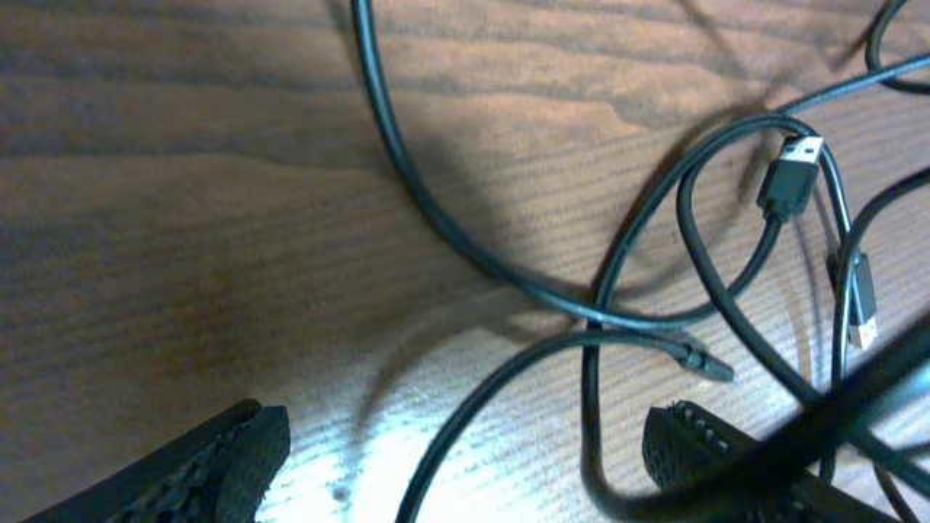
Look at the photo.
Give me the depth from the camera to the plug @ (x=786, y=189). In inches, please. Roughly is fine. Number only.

7

